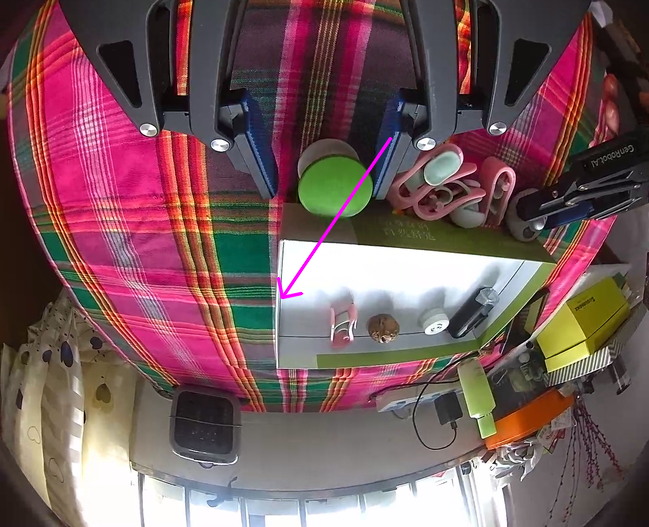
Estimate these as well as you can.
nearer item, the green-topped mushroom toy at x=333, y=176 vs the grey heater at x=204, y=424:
the green-topped mushroom toy
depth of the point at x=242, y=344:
24.3 cm
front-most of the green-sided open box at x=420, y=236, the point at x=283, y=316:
the green-sided open box at x=420, y=236
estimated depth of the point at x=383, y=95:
10.6 cm
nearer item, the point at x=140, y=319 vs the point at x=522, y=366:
the point at x=140, y=319
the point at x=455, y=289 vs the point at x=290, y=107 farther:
the point at x=455, y=289
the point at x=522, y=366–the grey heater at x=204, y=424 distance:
71.7 cm
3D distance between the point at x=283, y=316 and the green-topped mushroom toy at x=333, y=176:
14.3 cm
